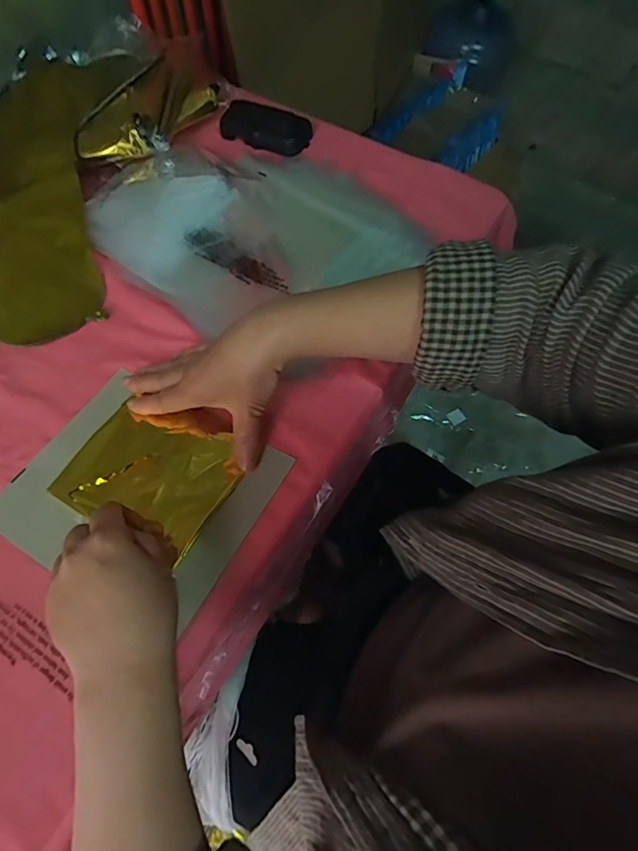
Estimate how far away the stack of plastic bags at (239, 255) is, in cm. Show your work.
Edges: (87, 204), (431, 246)
True span ≈ 35.3 cm
Apparent span = √((431 − 87)² + (246 − 204)²) = 347 px
Focal length ≈ 440 px
Distance from the camera = focal length × true span / apparent span = 440 × 35.3 / 347 = 44.8 cm
